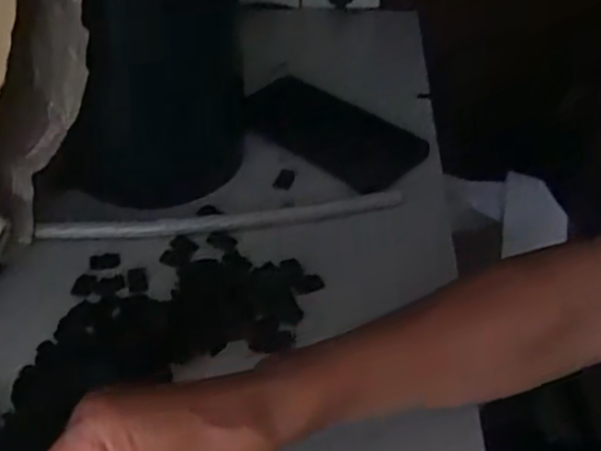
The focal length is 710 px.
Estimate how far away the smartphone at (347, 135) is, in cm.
58.5
